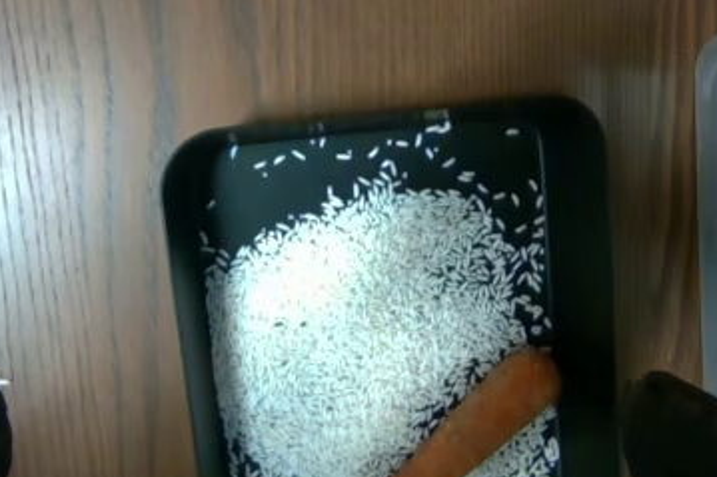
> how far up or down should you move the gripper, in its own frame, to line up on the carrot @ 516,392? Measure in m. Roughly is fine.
0.15 metres down
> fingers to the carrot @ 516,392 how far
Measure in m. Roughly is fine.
0.24 metres
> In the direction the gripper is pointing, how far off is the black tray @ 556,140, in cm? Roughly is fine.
21 centimetres
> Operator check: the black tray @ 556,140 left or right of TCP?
right
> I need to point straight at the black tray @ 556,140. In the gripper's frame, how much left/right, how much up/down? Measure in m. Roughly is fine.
0.12 metres to the right and 0.04 metres down
